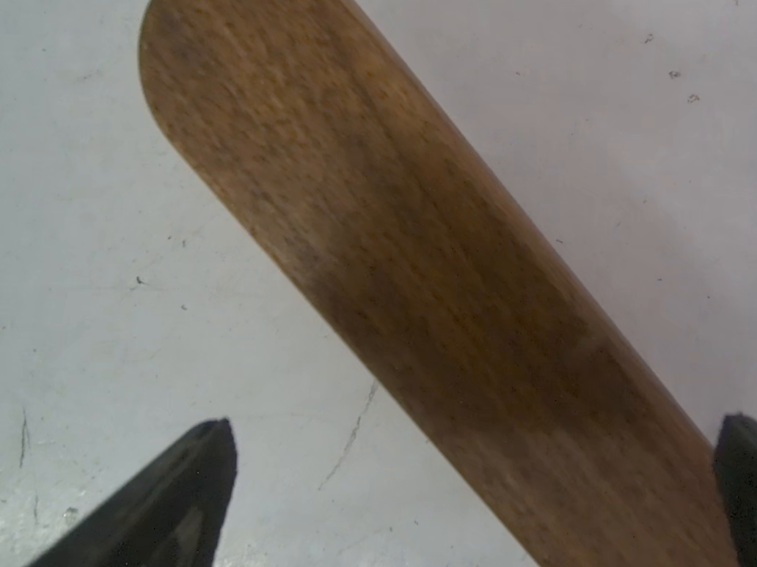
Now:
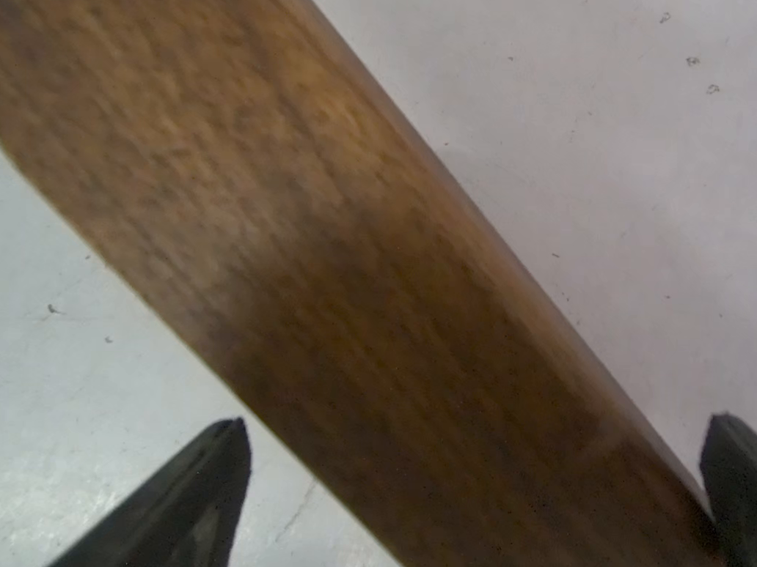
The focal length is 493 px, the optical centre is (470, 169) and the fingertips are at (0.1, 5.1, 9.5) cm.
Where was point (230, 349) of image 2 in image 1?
[312, 268]
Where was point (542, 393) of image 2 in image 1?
[543, 300]
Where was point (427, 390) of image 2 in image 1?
[457, 299]
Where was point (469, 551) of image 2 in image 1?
[488, 430]
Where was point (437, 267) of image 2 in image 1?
[464, 202]
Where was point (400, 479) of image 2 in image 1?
[434, 369]
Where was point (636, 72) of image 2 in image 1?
[625, 83]
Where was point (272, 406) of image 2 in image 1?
[341, 312]
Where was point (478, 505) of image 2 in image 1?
[494, 391]
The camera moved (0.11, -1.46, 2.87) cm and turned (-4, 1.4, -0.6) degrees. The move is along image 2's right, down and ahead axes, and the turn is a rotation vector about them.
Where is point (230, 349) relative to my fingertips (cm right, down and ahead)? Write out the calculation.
Match in image 1: (312, 268)
Lens distortion: small
Corrected for the turn = (312, 268) rotated by (4, -1.4, 0.6) degrees = (300, 232)
Disparity in y = 232 - 349 = -117 px
Pixels from centre = 232 - 169 = 63 px
Depth = (focal length * move down - pixels from centre * move ahead) / disparity = (493 * (-1.46) - 63 * 2.87) / (-117) = (-719.78 - 180.81) / (-117) = -900.59 / (-117) = 7.7 cm
Right of the camera: about -3.7 cm
Down from the camera: about 2.6 cm
From the fingertips = (right, down, depth) - fingertips = (-3.7, 2.6, 7.7) - (0.1, 5.1, 9.5) = (-3.8, -2.5, -1.8) cm
Between the fingers? no
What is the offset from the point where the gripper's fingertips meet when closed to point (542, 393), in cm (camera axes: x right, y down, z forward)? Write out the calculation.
Match in image 1: (543, 300)
Lens distortion: small
Corrected for the turn = (543, 300) rotated by (4, -1.4, 0.6) degrees = (529, 264)
Disparity in y = 264 - 393 = -129 px
Pixels from centre = 264 - 169 = 95 px
Depth = (focal length * move down - pixels from centre * move ahead) / disparity = (493 * (-1.46) - 95 * 2.87) / (-129) = (-719.78 - 272.65) / (-129) = -992.43 / (-129) = 7.7 cm
Right of the camera: about 1.1 cm
Down from the camera: about 3.3 cm
From the fingertips = (right, down, depth) - fingertips = (1.1, 3.3, 7.7) - (0.1, 5.1, 9.5) = (1.0, -1.8, -1.8) cm
Between the fingers? no
